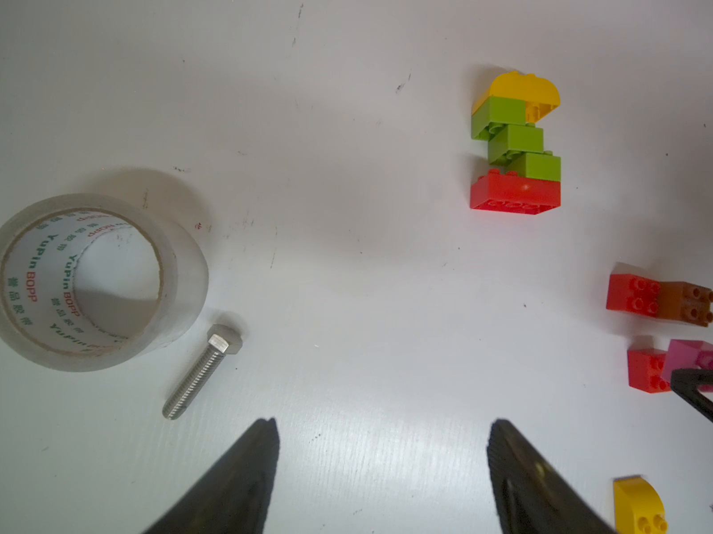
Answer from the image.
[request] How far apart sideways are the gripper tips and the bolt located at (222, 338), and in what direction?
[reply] Left 11 centimetres
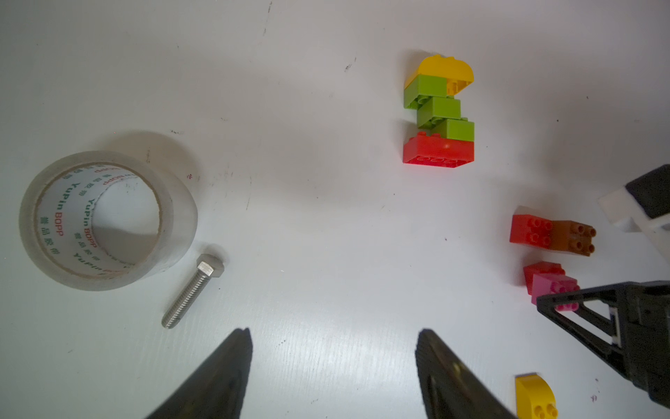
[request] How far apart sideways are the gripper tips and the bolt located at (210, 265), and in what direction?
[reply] Left 11 centimetres
